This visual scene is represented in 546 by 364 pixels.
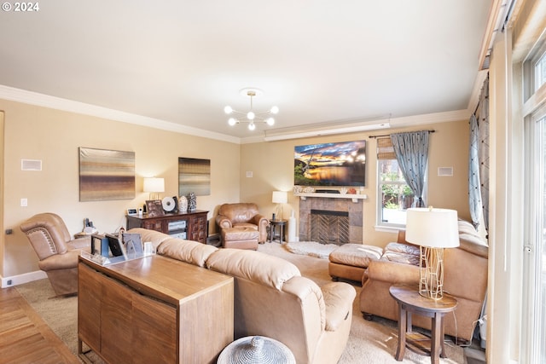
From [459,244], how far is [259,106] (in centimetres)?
321

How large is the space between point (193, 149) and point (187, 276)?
4621mm

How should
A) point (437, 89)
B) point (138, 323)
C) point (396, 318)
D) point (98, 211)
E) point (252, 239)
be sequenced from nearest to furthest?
1. point (138, 323)
2. point (396, 318)
3. point (437, 89)
4. point (98, 211)
5. point (252, 239)

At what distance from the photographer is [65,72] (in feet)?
9.43

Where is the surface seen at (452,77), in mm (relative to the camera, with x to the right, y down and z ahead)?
(2133, -1246, 2945)

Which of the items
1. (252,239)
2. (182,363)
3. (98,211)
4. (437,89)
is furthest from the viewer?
(252,239)

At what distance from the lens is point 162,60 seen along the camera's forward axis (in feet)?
8.47

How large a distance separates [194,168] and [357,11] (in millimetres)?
4730

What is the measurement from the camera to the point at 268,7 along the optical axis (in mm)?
1813

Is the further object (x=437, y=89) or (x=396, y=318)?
(x=437, y=89)

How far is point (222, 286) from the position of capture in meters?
1.44

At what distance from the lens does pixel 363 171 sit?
16.8 feet

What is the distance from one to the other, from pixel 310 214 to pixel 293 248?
3.28ft

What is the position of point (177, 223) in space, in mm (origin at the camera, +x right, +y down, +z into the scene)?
(-1864, 819, 4859)

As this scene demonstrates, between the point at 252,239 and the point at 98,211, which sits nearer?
the point at 98,211

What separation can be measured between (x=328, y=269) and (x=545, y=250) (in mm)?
2855

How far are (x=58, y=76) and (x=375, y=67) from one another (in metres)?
3.71

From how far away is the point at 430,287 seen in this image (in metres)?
2.24

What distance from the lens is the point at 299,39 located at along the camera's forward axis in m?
2.21

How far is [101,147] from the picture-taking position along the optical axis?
14.0 ft

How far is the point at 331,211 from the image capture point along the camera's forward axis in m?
5.57

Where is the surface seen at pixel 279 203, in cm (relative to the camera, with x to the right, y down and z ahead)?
(16, 54, 622)
